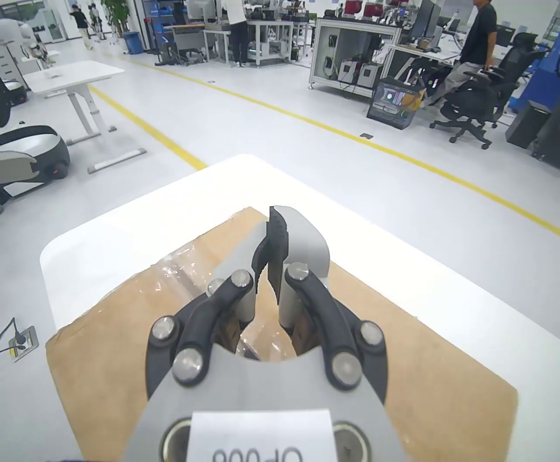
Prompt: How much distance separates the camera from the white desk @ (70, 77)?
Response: 133 cm.

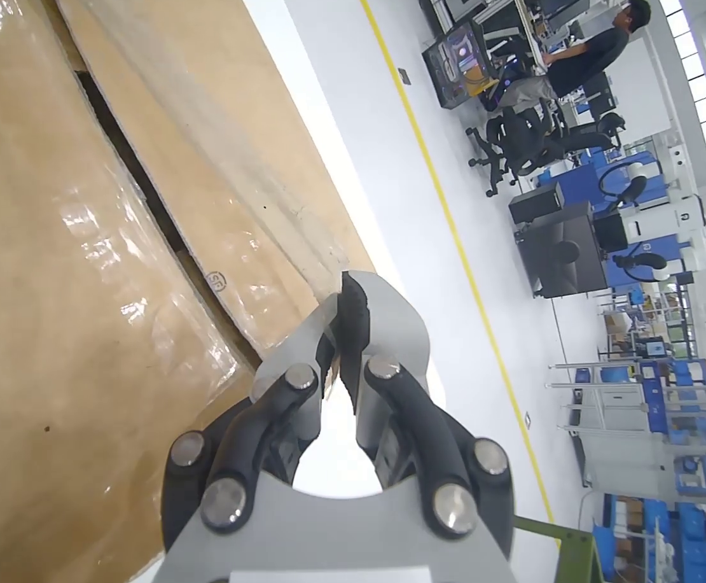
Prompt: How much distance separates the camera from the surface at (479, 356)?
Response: 213 cm.

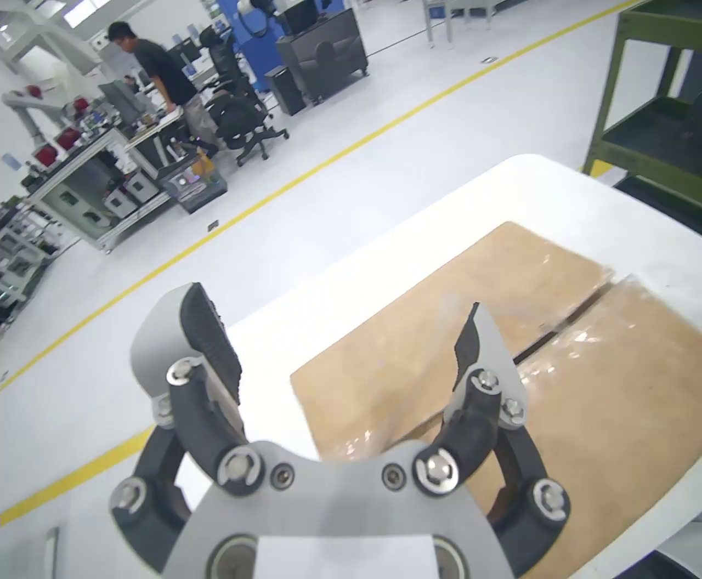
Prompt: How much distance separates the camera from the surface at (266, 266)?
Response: 168 cm.

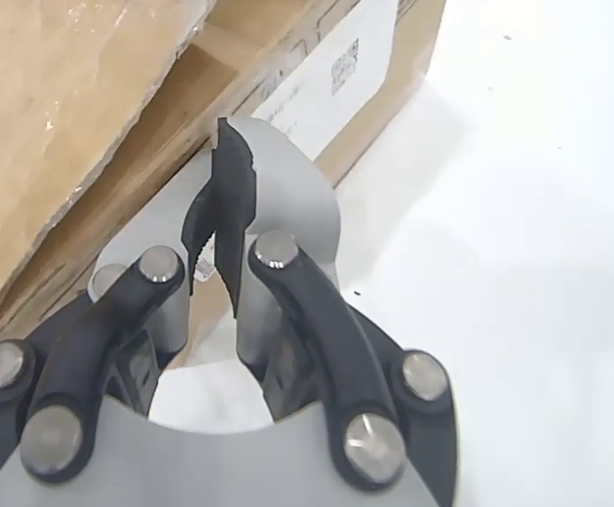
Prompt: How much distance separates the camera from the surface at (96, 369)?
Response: 7 cm.

